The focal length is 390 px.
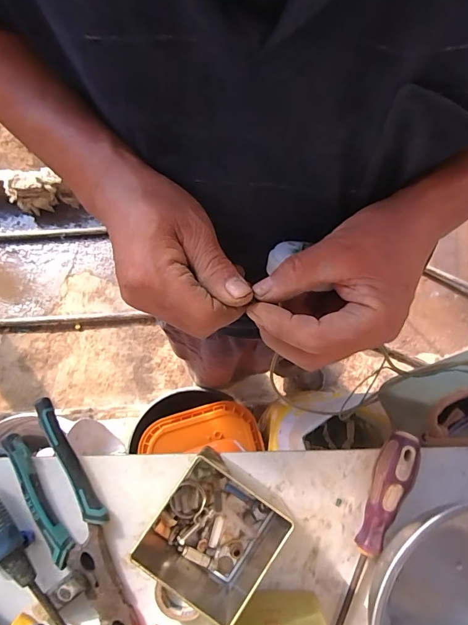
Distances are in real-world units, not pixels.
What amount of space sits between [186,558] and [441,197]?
1.086ft

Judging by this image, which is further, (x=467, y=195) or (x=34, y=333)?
(x=34, y=333)

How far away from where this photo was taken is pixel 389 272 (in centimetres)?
23.3

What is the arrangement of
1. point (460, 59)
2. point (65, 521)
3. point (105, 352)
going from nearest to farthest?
1. point (460, 59)
2. point (65, 521)
3. point (105, 352)

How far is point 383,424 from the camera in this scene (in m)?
0.683

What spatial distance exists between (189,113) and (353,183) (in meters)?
0.110

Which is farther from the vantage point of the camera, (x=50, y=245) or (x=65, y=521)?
(x=50, y=245)

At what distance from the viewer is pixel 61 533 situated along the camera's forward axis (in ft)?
1.015

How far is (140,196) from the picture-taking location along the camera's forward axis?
0.826ft

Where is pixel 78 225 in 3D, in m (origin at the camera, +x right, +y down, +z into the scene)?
(-0.606, -0.331, 1.566)

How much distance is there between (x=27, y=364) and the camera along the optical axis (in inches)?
54.81

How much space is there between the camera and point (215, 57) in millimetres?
206

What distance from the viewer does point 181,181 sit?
28.1 cm

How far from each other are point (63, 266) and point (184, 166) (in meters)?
1.392

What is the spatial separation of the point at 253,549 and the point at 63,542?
0.526 ft

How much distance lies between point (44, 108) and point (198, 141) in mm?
129

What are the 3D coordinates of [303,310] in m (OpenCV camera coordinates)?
(0.048, 0.000, 0.271)

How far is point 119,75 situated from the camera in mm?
236

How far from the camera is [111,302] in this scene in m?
1.436

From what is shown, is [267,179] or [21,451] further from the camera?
[21,451]

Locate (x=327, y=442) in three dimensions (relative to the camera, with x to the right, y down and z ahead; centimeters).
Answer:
(17.9, 25.0, 71.2)

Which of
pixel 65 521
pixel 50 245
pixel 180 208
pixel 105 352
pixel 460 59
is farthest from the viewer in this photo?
pixel 50 245

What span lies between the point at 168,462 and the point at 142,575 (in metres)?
0.097
